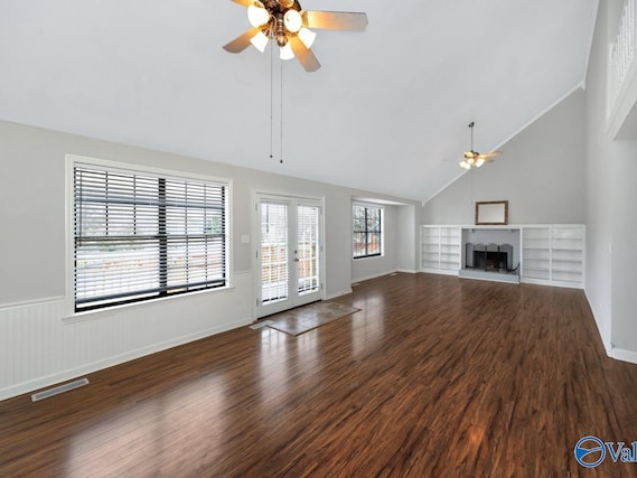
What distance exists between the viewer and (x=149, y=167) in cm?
349

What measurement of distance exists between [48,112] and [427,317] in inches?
208

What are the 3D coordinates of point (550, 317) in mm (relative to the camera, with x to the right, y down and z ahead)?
(3801, 1284, 4501)

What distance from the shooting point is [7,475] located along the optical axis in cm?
186

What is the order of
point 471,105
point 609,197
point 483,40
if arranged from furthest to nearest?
point 471,105 → point 483,40 → point 609,197

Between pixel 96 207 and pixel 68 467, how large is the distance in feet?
7.69

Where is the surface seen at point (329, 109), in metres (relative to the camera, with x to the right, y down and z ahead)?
(0.16, -1.75, 3.86)

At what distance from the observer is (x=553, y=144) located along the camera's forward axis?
692 cm

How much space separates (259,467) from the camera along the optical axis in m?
1.82

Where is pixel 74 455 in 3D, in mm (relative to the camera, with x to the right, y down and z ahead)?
(-1622, 1443, 2000)

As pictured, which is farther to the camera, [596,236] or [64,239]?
[596,236]

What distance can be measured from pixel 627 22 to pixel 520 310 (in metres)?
4.13

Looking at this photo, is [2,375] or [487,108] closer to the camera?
[2,375]

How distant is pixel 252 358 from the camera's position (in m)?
3.34

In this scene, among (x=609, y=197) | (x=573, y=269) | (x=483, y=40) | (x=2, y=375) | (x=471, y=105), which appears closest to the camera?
(x=2, y=375)

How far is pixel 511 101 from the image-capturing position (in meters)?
5.77

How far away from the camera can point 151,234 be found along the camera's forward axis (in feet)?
11.7

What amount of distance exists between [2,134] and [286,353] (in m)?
3.39

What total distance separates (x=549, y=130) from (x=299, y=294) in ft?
24.3

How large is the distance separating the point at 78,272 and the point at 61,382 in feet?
3.50

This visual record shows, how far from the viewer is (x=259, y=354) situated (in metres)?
3.45

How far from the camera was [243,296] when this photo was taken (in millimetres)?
4459

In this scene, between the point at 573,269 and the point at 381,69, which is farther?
the point at 573,269
